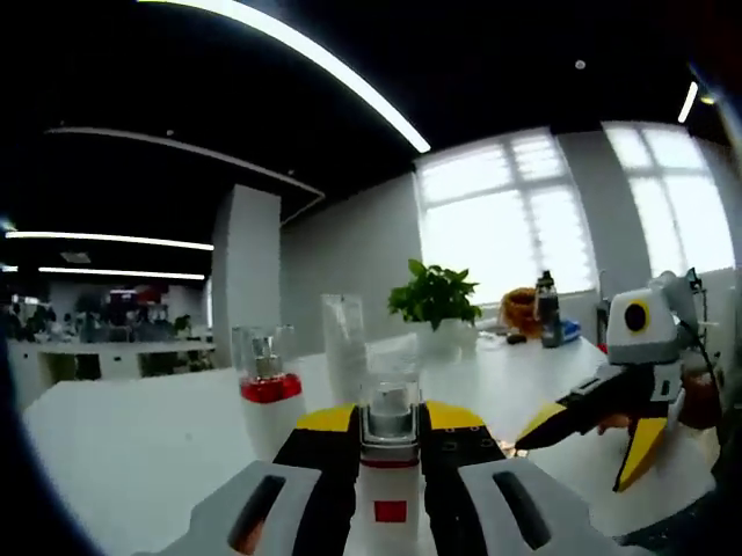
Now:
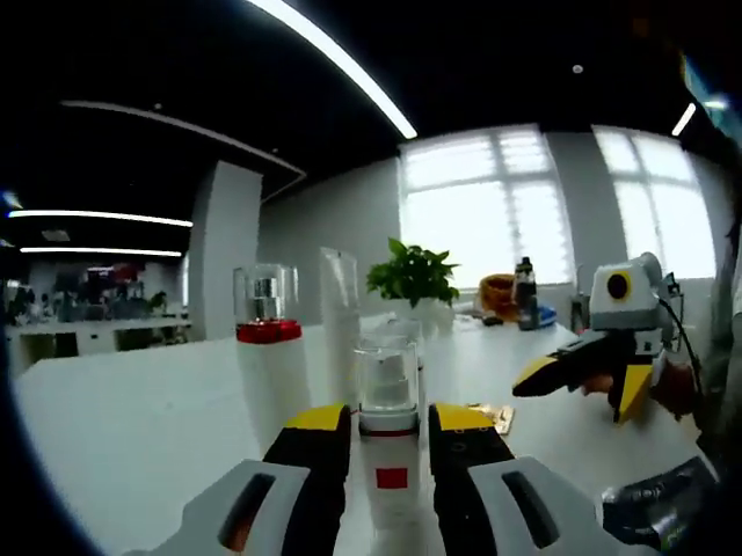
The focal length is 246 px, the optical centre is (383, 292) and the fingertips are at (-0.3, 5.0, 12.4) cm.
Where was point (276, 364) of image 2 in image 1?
[277, 422]
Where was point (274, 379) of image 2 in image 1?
[274, 436]
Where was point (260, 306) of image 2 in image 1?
[260, 365]
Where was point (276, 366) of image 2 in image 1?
[277, 424]
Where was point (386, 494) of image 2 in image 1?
[384, 528]
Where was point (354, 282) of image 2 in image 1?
[360, 319]
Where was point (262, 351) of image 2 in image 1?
[263, 410]
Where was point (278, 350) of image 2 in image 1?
[279, 408]
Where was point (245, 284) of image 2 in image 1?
[244, 343]
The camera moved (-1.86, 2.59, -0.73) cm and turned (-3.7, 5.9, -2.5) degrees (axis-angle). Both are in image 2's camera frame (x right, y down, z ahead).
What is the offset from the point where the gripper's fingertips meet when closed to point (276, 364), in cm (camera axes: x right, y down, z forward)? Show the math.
Same point in image 1: (277, 422)
Lens distortion: too large to triangulate
Depth ≈ 13.5 cm
Right of the camera ≈ -6.5 cm
Down from the camera ≈ 4.4 cm
Offset = (right, down, depth) − fingertips = (-6.5, 4.4, 13.5) − (-0.3, 5.0, 12.4) = (-6.2, -0.6, 1.1) cm
Would the fingertips close on that exact spot? no
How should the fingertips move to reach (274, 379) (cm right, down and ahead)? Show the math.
Same point in image 1: (274, 436)
Lens distortion: too large to triangulate
Depth ≈ 13.4 cm
Right of the camera ≈ -6.7 cm
Down from the camera ≈ 5.4 cm
Offset = (right, down, depth) − fingertips = (-6.7, 5.4, 13.4) − (-0.3, 5.0, 12.4) = (-6.4, 0.4, 1.0) cm
Would the fingertips close on that exact spot? no
